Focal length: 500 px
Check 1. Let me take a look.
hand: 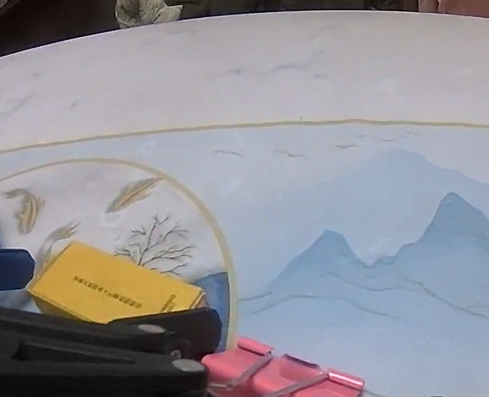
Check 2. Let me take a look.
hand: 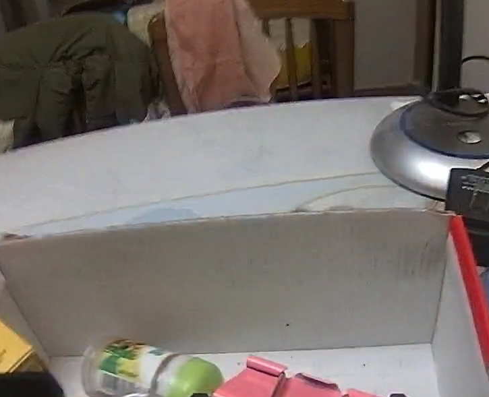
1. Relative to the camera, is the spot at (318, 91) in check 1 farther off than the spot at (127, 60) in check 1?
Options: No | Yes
No
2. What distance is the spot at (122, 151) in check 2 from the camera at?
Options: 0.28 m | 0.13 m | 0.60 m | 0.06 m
0.60 m
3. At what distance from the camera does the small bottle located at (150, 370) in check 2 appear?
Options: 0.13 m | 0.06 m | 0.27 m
0.27 m
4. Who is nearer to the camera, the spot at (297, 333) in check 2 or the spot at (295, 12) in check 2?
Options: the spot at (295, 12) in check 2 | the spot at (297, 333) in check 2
the spot at (297, 333) in check 2
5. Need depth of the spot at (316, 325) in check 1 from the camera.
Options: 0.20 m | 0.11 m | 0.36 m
0.20 m
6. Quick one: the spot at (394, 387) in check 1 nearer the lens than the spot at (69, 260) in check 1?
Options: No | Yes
Yes
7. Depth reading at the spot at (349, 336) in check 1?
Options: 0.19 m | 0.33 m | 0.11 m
0.19 m
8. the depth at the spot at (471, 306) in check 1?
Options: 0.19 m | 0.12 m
0.19 m
